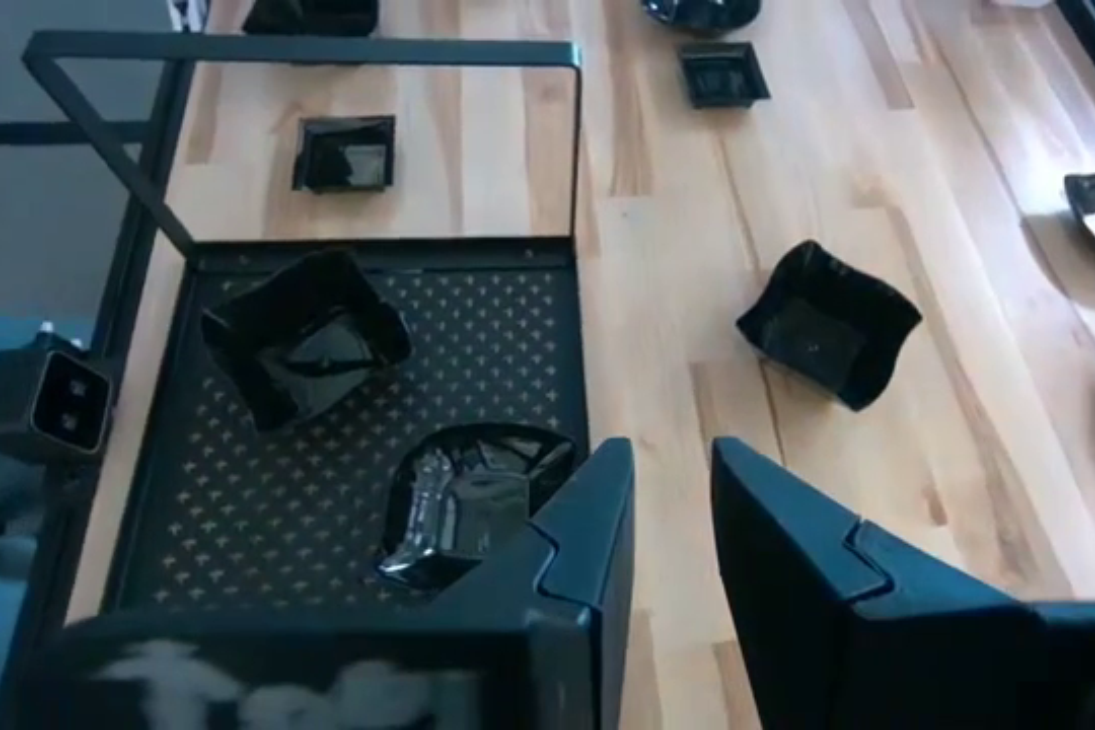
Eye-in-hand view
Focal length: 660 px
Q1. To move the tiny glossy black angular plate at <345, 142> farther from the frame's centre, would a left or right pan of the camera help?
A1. Right

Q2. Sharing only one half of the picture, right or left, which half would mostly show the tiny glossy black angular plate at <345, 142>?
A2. Left

